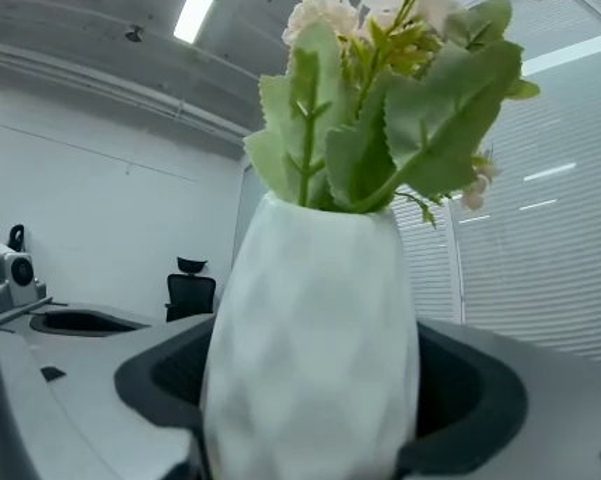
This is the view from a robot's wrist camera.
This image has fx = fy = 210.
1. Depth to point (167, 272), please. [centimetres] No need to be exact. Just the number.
208
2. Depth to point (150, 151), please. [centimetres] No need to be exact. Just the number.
211
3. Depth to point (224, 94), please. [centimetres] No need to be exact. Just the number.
247
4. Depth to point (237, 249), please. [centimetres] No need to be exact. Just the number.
233
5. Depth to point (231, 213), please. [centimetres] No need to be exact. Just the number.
260
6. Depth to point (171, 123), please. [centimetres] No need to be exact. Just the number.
228
